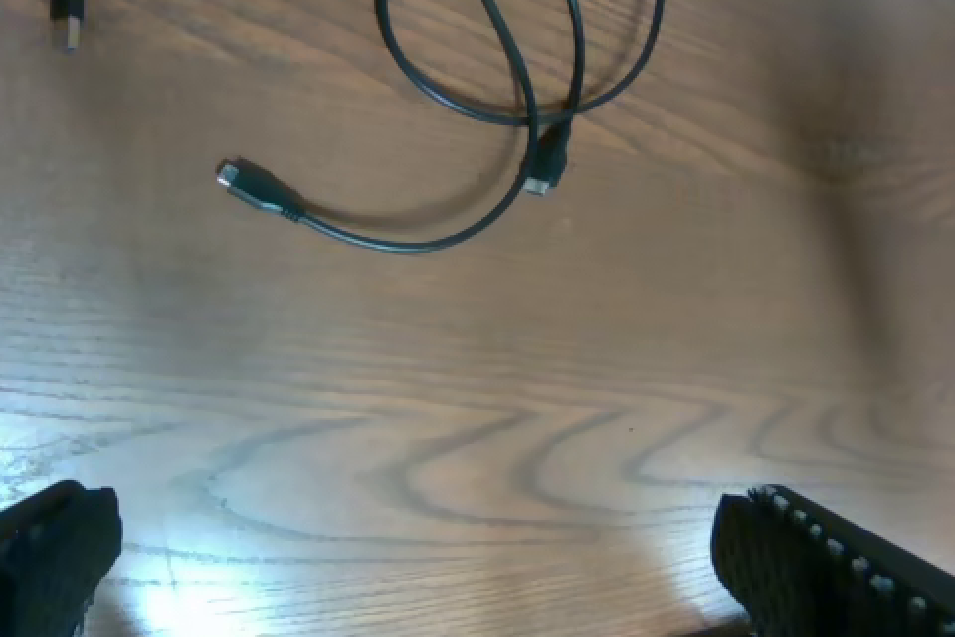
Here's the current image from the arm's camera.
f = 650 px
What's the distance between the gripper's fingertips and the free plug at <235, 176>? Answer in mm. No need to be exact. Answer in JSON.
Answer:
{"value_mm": 263}
